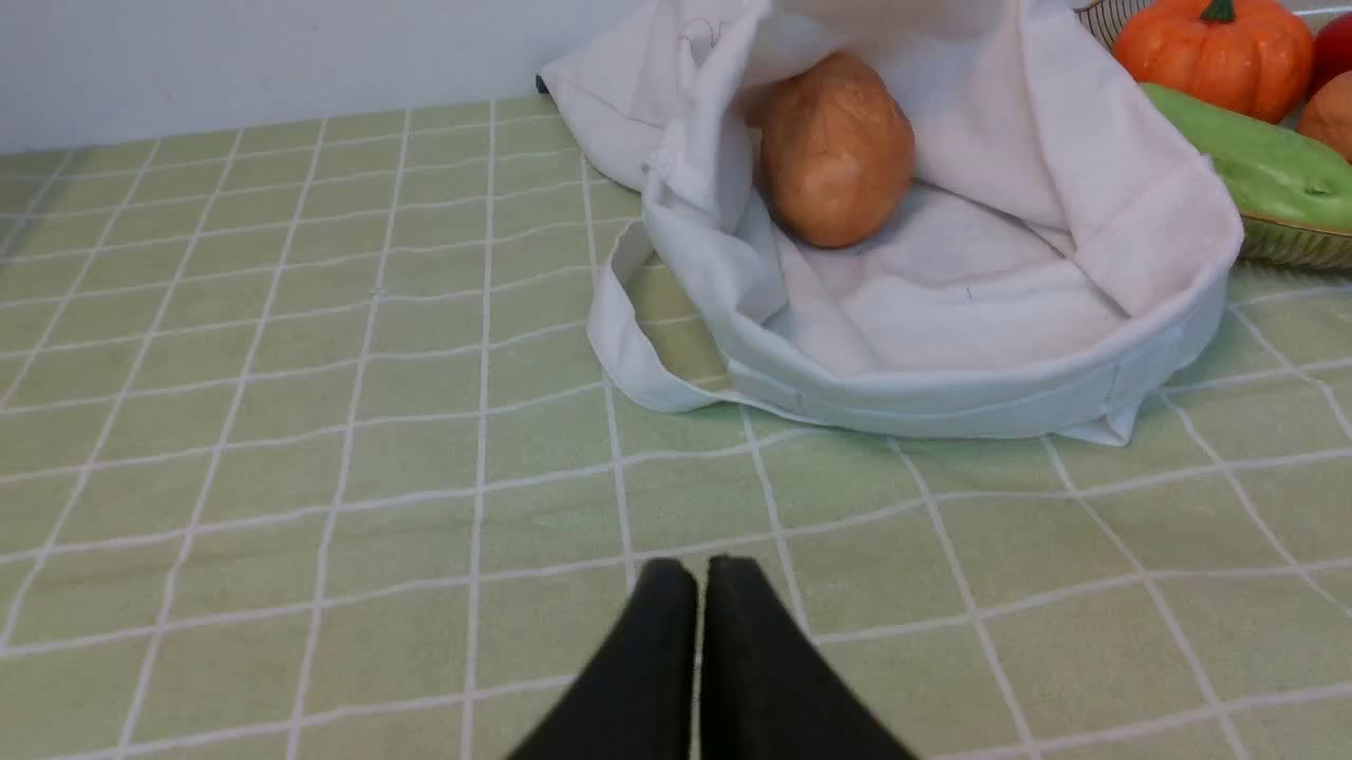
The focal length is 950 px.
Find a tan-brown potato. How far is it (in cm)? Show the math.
Position in the image: (837, 150)
Endpoints: (794, 75), (874, 234)
Size in the image = sqrt((874 - 794)^2 + (234 - 75)^2) = 178 px
Physical size ≈ 7.2 cm
Distance = focal length * physical size / size in the image = 950 * 7.2 / 178 = 38.4 cm
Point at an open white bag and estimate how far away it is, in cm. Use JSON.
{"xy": [951, 305], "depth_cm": 36.5}
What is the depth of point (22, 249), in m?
0.445
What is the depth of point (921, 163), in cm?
42.0
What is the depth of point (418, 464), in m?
0.323
